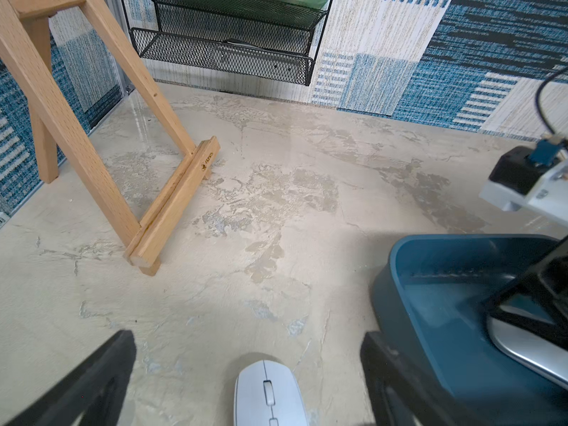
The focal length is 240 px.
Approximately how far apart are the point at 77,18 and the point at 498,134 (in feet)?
2.954

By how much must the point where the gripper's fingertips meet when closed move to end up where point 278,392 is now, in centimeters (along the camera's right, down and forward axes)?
(0.8, 8.4, 9.7)

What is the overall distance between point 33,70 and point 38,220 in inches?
7.73

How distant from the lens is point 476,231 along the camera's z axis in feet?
1.264

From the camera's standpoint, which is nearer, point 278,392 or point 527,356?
point 278,392

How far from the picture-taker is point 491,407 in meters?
0.239

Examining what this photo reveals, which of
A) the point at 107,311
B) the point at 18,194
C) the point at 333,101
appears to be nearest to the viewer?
the point at 107,311

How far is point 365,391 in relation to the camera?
228 mm

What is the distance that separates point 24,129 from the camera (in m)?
0.300

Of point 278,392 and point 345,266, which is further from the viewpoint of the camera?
point 345,266

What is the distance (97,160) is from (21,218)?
181mm

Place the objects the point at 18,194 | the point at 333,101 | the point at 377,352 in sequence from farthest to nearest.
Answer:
1. the point at 333,101
2. the point at 18,194
3. the point at 377,352

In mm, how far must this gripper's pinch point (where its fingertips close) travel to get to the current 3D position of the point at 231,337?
152

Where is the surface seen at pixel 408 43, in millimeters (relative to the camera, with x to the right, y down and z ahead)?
(236, -308, 492)

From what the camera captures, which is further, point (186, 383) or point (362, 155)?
point (362, 155)

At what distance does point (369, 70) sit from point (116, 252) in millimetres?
560

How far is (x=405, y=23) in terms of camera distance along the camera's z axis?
18.57 inches

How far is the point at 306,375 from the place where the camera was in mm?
224

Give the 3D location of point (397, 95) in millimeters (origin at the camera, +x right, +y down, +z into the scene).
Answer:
(243, -242, 557)

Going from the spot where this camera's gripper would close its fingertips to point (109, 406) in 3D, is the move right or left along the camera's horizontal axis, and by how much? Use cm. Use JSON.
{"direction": "left", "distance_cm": 4.5}

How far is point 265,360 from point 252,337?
0.027 metres

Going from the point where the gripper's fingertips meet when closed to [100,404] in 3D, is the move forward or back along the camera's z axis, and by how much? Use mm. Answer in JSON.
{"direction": "back", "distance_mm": 24}

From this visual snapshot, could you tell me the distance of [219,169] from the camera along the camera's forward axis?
366 mm

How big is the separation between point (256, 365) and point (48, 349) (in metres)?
0.184

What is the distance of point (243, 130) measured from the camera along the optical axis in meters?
0.442

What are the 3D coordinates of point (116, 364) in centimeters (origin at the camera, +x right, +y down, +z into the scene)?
(-5.8, 4.9, 7.6)

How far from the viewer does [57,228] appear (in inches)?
9.88
